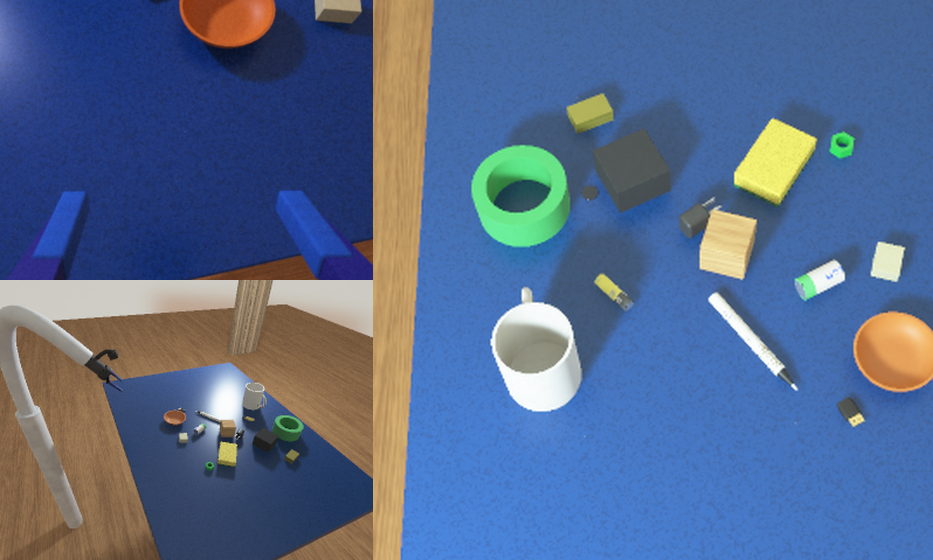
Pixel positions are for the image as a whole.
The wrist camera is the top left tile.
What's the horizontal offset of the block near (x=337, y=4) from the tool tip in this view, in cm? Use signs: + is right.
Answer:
17.0
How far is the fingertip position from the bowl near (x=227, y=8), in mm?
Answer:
268
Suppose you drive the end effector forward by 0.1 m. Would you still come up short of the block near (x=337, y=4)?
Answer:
yes
